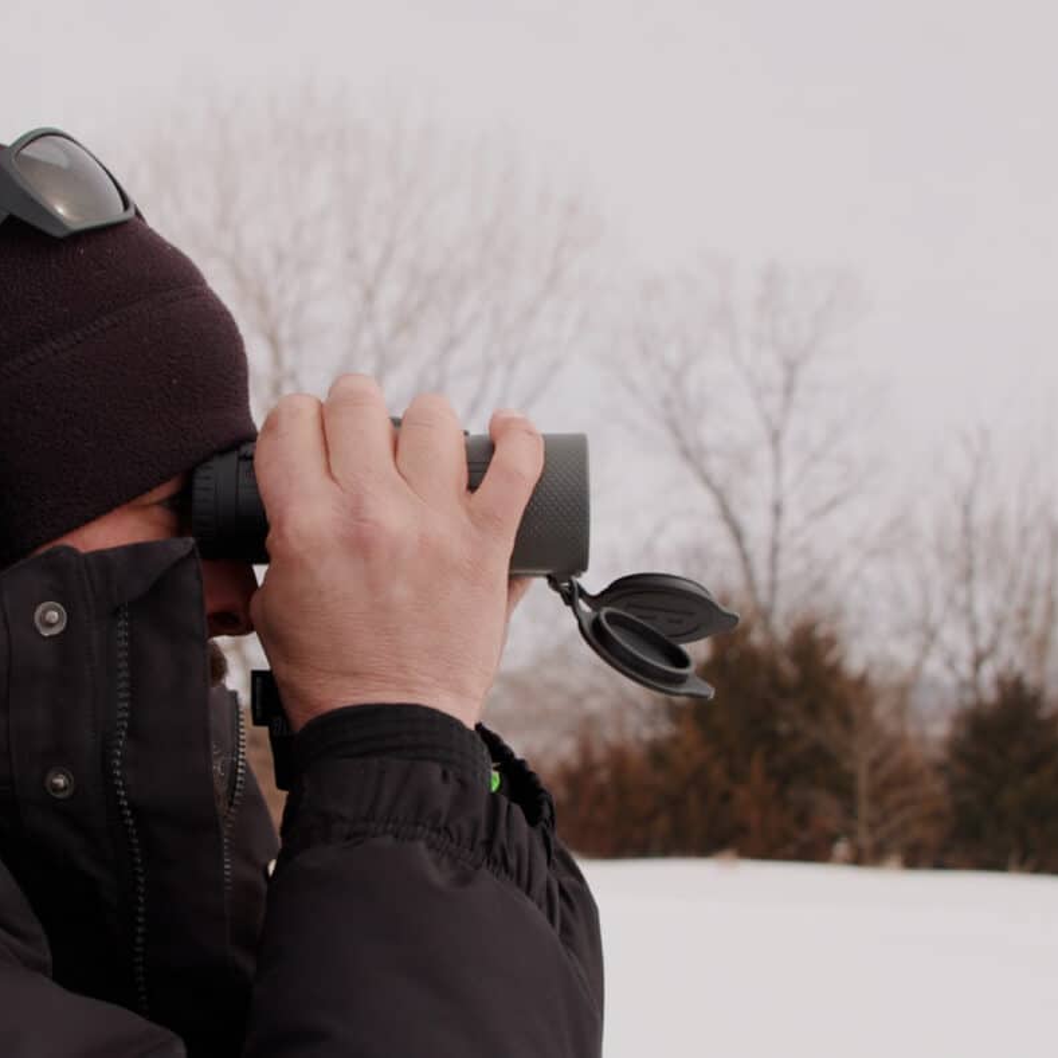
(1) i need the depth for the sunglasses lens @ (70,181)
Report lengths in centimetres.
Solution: 80.3cm.
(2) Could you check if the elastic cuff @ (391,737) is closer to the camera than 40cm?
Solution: no
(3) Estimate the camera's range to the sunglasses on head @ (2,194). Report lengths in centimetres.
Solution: Looks like 78.1cm.
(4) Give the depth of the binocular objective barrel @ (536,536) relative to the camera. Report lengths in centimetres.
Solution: 80.1cm, roughly.
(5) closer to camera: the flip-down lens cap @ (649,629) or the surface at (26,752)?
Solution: The surface at (26,752) is closer.
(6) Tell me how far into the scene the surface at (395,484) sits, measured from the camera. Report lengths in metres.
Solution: I'd say 0.757m.
